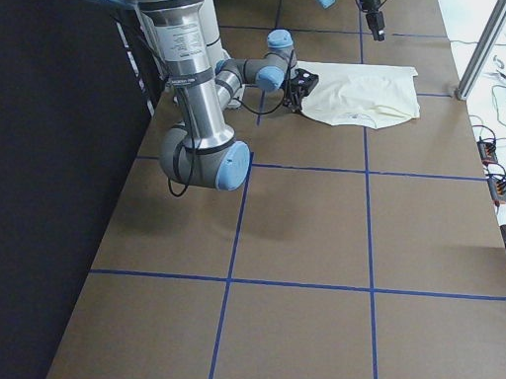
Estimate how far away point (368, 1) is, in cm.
132.1
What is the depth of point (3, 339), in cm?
80.1
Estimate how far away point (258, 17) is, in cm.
176.0
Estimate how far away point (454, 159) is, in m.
1.265
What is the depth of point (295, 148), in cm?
128.7
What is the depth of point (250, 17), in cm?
176.0
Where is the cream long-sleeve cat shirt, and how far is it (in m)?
(372, 96), 1.442 m
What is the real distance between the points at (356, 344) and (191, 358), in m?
0.414
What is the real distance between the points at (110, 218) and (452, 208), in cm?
107.6
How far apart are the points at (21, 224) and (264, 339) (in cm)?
63.0
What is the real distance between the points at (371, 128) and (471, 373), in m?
0.819
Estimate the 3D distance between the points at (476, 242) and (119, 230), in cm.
107.5
